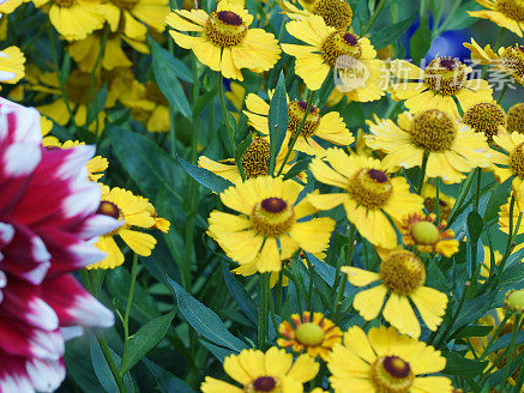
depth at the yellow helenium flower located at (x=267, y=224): 0.556 meters
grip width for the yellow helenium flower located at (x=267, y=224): 0.049 meters
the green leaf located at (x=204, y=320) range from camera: 0.578 meters
